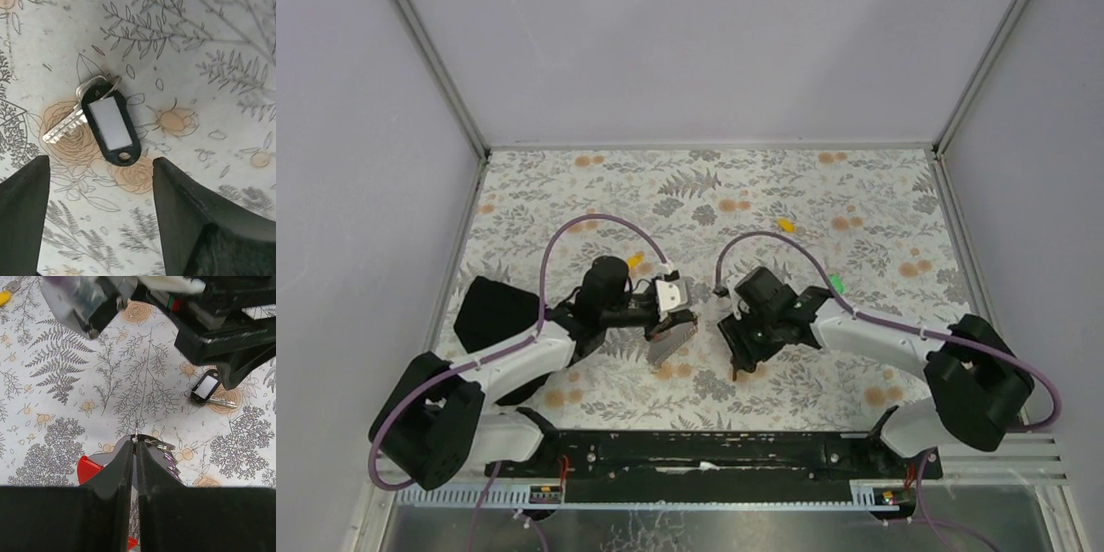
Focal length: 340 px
gap fingertips the black-headed key at (112, 126) = 3 cm
